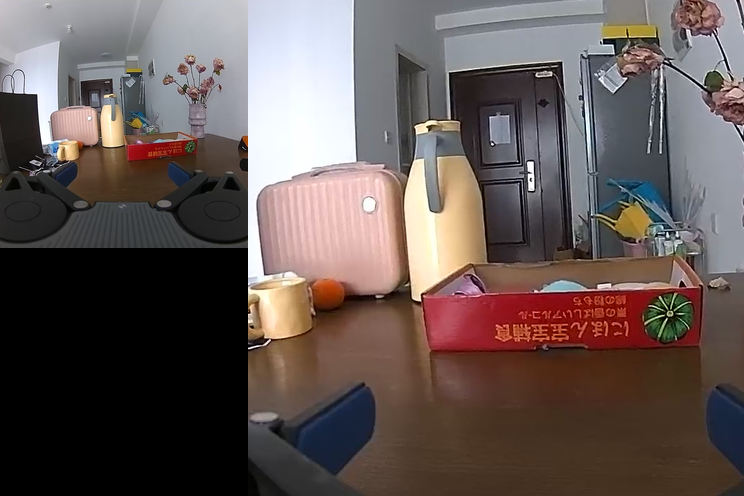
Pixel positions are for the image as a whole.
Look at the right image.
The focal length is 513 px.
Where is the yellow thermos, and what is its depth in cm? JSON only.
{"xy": [443, 218], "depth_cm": 82.6}
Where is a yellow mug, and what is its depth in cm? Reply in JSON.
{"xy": [277, 309], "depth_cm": 66.7}
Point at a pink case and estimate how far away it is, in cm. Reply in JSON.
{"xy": [332, 228], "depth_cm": 88.4}
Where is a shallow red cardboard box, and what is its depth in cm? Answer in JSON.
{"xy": [562, 320], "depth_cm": 57.3}
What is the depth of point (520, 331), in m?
0.582
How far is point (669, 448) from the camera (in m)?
0.350
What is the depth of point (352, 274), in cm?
90.0
